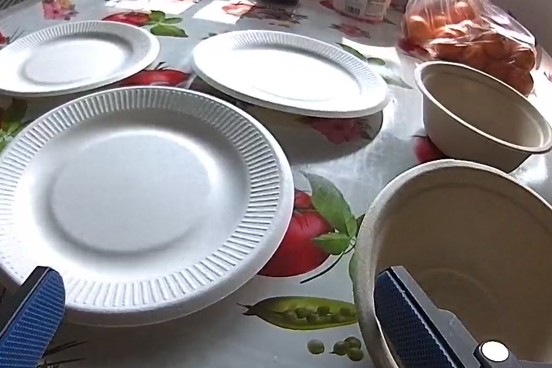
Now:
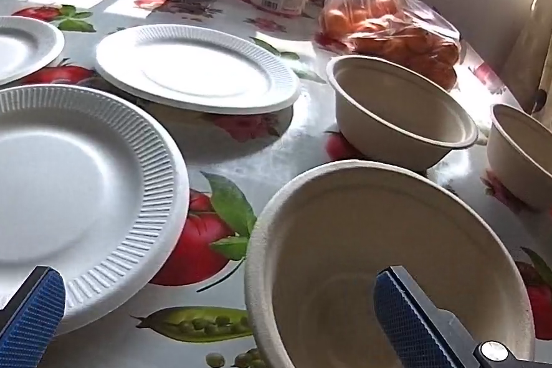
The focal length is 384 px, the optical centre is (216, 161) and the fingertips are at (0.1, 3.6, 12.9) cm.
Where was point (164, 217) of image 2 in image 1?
[271, 212]
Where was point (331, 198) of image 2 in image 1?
[428, 197]
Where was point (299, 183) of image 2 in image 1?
[401, 182]
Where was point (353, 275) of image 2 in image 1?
[443, 270]
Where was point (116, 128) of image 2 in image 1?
[221, 129]
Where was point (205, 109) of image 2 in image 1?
[303, 112]
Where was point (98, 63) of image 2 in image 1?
[197, 67]
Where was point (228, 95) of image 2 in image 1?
[323, 99]
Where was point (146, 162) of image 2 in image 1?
[251, 161]
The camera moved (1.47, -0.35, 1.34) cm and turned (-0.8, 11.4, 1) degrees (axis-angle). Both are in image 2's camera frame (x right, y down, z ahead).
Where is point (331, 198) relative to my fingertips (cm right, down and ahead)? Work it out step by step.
Same point in image 1: (428, 197)
Lens distortion: too large to triangulate
Depth by eye ≈ 16.4 cm
Right of the camera ≈ 5.1 cm
Down from the camera ≈ 1.7 cm
From the fingertips = (right, down, depth) - fingertips = (5.1, 1.7, 16.4) - (0.1, 3.6, 12.9) = (5.0, -1.9, 3.5) cm
Between the fingers? no
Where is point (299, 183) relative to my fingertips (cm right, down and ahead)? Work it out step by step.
Same point in image 1: (401, 182)
Lens distortion: too large to triangulate
Depth by eye ≈ 15.3 cm
Right of the camera = (x - centre x) * depth / focal length = (299 - 216) * 15.3 / 384 = 3.3 cm
Down from the camera = (y - centre y) * depth / focal length = (183 - 161) * 15.3 / 384 = 0.9 cm
From the fingertips = (right, down, depth) - fingertips = (3.3, 0.9, 15.3) - (0.1, 3.6, 12.9) = (3.2, -2.7, 2.4) cm
Between the fingers? no
